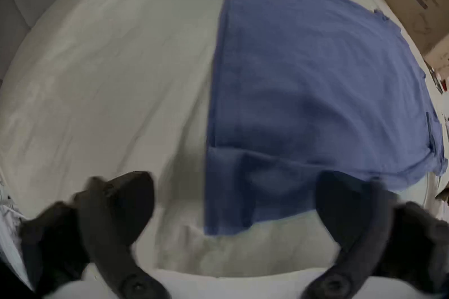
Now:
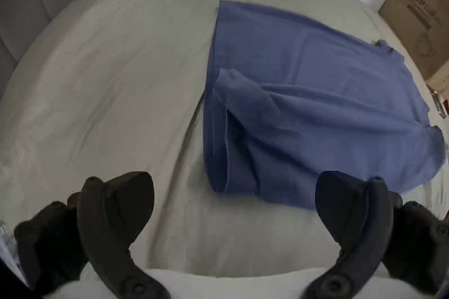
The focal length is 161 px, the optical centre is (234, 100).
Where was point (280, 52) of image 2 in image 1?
[292, 0]
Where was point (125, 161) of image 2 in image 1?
[157, 67]
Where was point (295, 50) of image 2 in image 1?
[304, 1]
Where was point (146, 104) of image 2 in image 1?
[180, 23]
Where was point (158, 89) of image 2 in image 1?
[191, 14]
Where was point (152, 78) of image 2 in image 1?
[184, 8]
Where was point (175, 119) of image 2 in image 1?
[209, 33]
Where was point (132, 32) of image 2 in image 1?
out of view
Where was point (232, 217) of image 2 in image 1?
[270, 113]
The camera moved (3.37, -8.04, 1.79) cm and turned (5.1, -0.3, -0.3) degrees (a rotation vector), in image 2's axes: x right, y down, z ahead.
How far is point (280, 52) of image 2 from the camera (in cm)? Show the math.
In image 1: (292, 0)
Lens distortion: too large to triangulate
Depth ≈ 23.0 cm
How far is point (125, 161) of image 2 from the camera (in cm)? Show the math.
In image 1: (157, 67)
Lens distortion: too large to triangulate
Depth ≈ 12.7 cm
